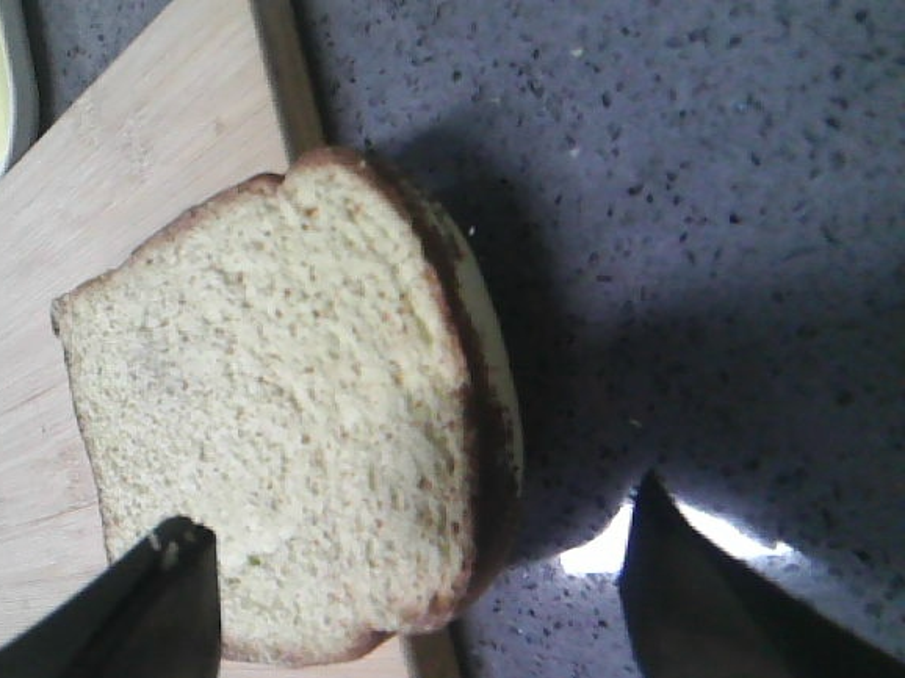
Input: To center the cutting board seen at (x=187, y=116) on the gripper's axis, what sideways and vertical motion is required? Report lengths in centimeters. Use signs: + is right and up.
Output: [-6.5, 5.8]
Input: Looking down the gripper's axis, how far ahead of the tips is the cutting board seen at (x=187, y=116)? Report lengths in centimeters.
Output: 13.4
